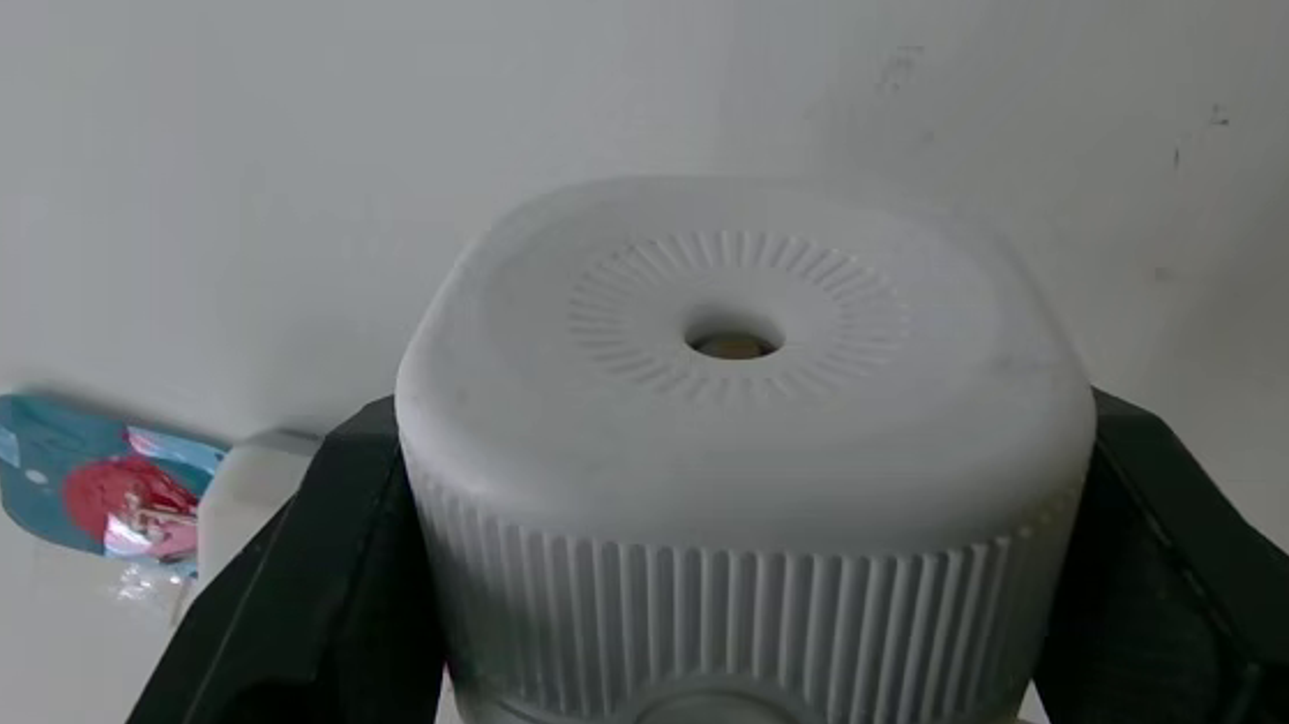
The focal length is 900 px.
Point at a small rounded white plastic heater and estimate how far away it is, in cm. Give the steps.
Pixel: (748, 441)
Endpoints: (423, 518), (1073, 518)
Apparent span = 1073 − 423 = 650 px
Actual span ≈ 5.0 cm
Distance = focal length × actual span / apparent span = 900 × 5.0 / 650 = 6.9 cm
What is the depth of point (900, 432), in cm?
6.5
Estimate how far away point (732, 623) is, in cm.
6.4
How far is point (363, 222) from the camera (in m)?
0.210
